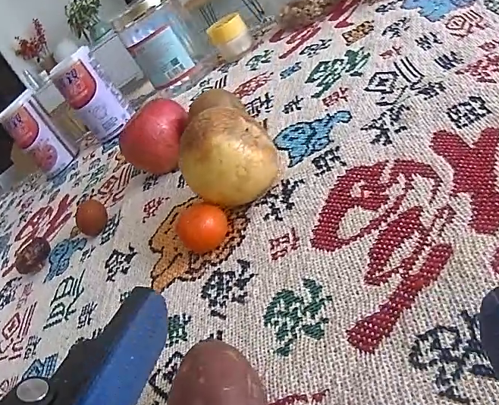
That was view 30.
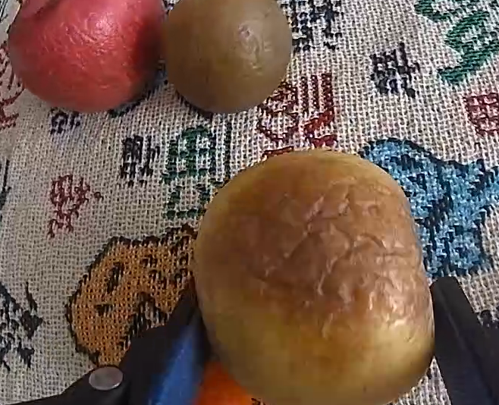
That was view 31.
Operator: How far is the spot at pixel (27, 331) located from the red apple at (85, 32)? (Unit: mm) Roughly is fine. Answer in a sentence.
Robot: I'd say 117 millimeters.
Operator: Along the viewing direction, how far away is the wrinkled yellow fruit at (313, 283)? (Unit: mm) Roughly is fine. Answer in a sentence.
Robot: That's 89 millimeters.
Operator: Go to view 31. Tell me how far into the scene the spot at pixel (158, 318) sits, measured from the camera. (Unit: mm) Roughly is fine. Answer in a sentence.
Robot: It's about 156 millimeters away.
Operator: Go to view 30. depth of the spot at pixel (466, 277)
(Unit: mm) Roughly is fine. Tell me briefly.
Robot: 173 millimeters or so.
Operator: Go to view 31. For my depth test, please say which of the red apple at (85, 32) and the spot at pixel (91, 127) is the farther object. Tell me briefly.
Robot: the spot at pixel (91, 127)
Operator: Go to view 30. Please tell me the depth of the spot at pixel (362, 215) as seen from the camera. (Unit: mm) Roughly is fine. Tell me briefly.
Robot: Maybe 239 millimeters.
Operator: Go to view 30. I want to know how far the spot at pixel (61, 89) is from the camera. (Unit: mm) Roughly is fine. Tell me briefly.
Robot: Around 550 millimeters.
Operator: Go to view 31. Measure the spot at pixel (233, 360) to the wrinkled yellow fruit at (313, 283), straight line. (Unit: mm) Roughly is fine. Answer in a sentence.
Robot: That's roughly 26 millimeters.
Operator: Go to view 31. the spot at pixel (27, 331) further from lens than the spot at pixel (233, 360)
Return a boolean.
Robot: true
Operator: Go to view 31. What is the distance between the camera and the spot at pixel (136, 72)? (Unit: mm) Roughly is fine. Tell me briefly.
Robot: About 174 millimeters.
